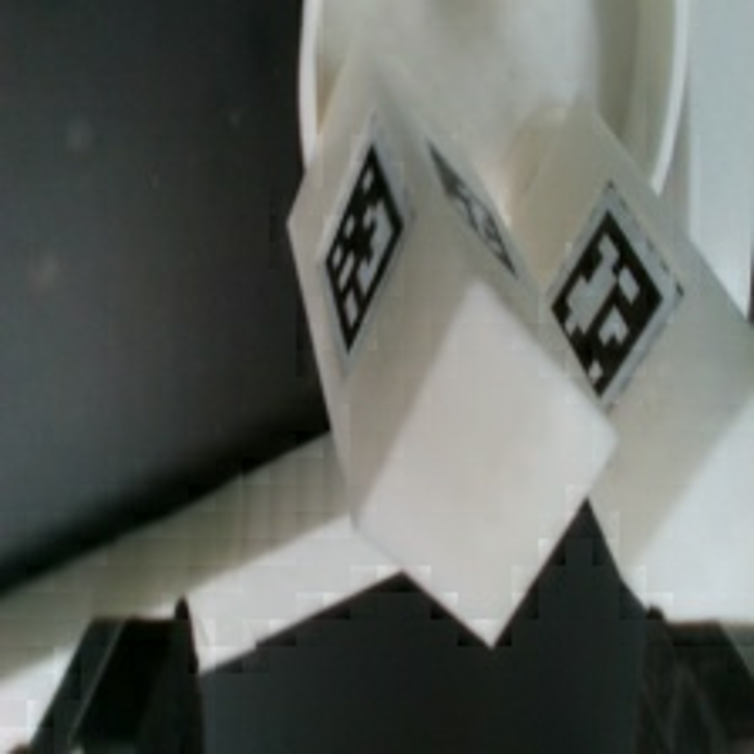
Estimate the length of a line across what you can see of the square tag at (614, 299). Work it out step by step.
Real size ≈ 2.5 cm
Edges: (563, 270), (660, 325)
Size in pixels = √((660 − 563)² + (325 − 270)²) = 112 px
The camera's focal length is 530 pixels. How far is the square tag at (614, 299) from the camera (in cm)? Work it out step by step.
Depth = focal length × real size / size in pixels = 530 × 2.5 / 112 = 11.8 cm
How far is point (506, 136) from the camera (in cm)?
16.1
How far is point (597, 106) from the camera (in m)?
0.160
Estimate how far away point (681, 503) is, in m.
0.101
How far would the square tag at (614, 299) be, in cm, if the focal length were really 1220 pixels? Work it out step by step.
Depth = focal length × real size / size in pixels = 1220 × 2.5 / 112 = 27.2 cm
